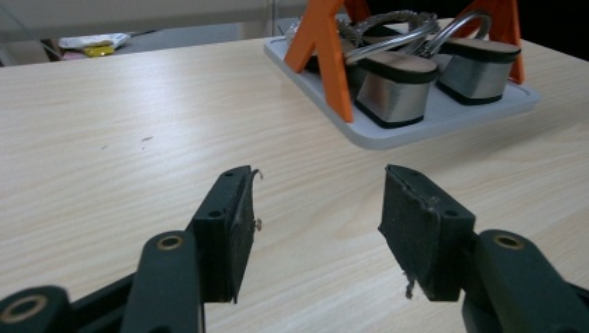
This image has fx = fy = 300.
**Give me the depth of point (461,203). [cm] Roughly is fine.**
22 cm

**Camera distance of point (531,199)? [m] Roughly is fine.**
0.23 m

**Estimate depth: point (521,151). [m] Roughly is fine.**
0.27 m

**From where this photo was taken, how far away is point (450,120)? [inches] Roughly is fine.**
11 in

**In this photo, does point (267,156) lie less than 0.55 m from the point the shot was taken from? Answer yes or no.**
Yes

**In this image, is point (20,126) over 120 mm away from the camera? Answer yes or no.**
Yes

